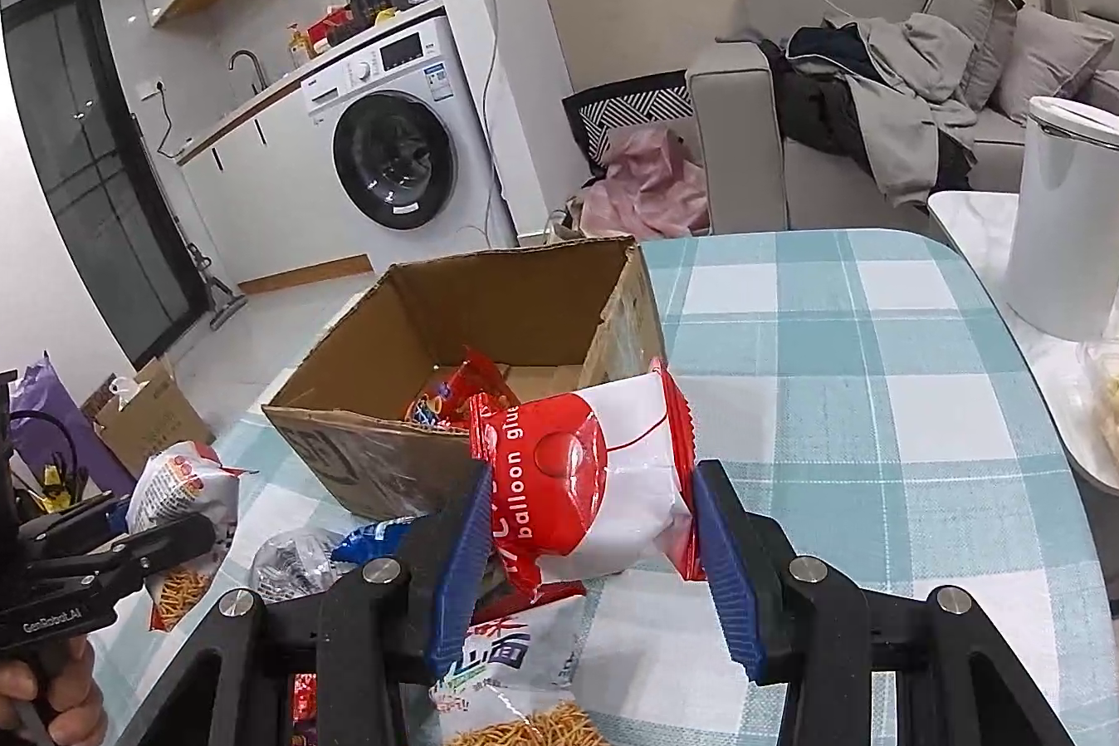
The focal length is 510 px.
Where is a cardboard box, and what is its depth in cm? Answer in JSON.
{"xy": [566, 316], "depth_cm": 35.6}
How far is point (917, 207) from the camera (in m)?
1.016
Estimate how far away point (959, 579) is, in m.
0.184
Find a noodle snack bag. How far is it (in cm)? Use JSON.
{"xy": [183, 480], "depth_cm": 18.6}
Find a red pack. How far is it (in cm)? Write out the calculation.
Pixel: (593, 469)
Edges: (578, 390), (593, 576)
Size in pixels = √((593 - 578)² + (576 - 390)²) = 187 px
Actual size ≈ 4.6 cm
Depth = focal length · actual size / size in pixels = 510 · 4.6 / 187 = 12.5 cm
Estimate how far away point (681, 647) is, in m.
0.208
